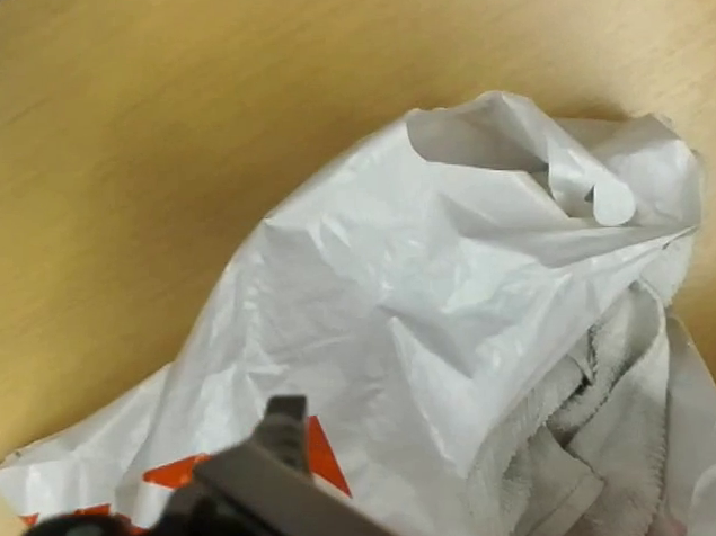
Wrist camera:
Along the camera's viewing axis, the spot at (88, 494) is 50.1 cm out.
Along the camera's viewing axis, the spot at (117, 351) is 48.9 cm out.
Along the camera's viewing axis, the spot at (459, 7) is 42.8 cm out.
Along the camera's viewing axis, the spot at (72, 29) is 43.0 cm out.
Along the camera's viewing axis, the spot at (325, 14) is 43.0 cm out.
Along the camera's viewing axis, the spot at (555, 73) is 43.7 cm out.
